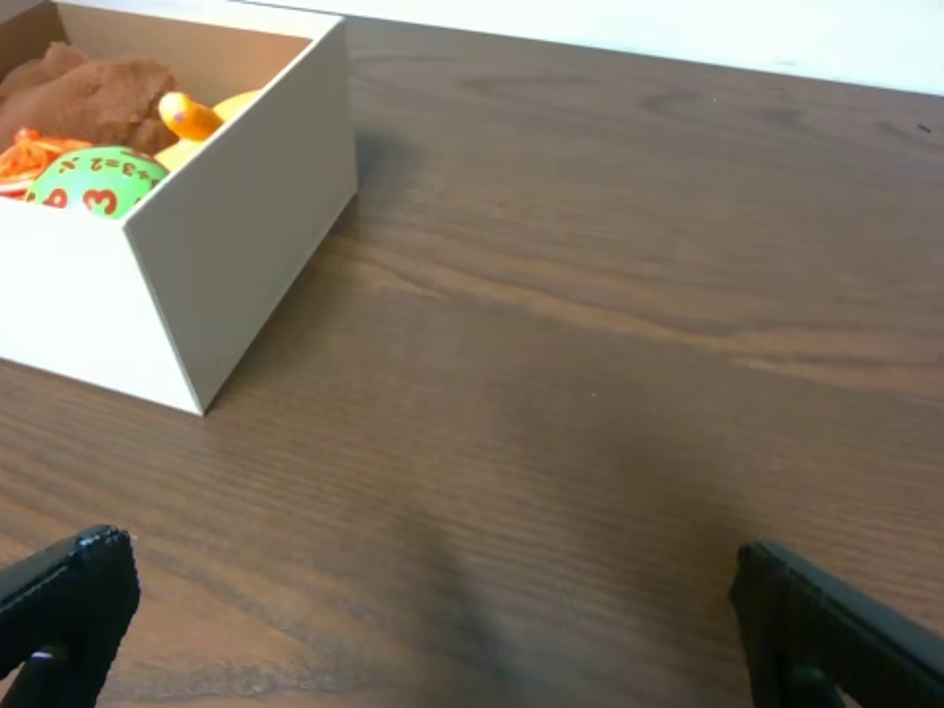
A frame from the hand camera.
Operator: In 3D, how far are the fingertips from the green number ball? Report lengths in mm. Just the number.
Robot: 205
Operator: How far left or right of the fingertips is the yellow toy at (191, 118)? Report lengths in mm. Just the number. Count left as positive.
Robot: +108
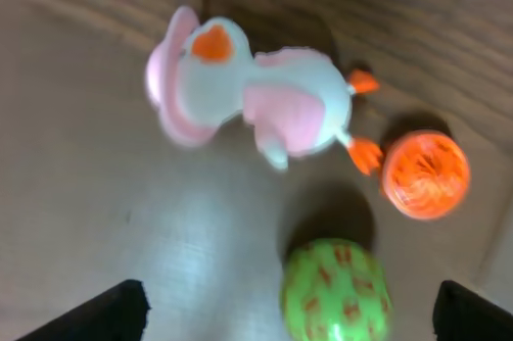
Operator: In 3D, how far are the fingertips from the pink-and-white duck toy? Report lengths in mm. Just the number.
Robot: 99
Operator: How far left or right of the fingertips is the orange disc at (426, 171)? Report lengths in mm. Just the number. Count left as positive.
Robot: -85
